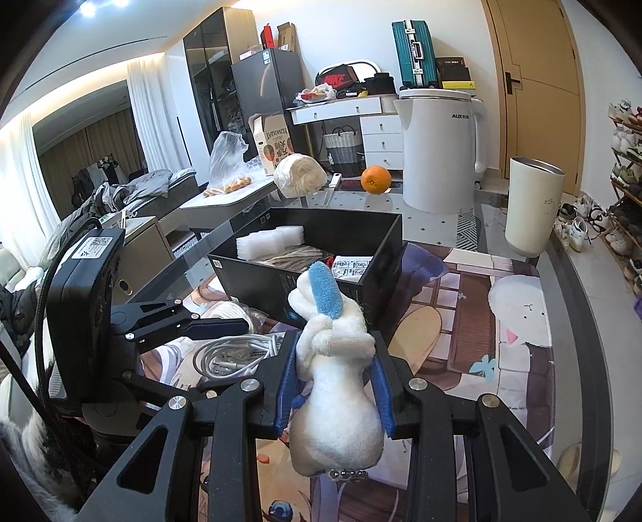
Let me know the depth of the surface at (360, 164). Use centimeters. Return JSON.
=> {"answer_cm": 202.8}
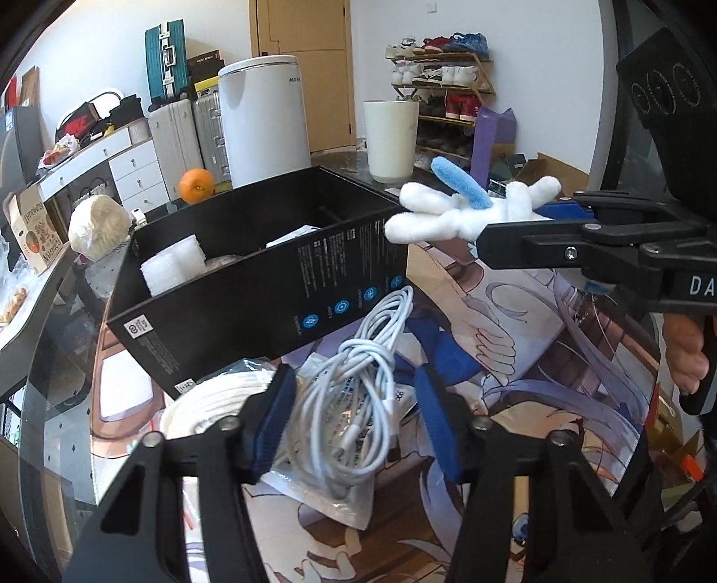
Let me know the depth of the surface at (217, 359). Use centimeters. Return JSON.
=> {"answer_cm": 13.8}
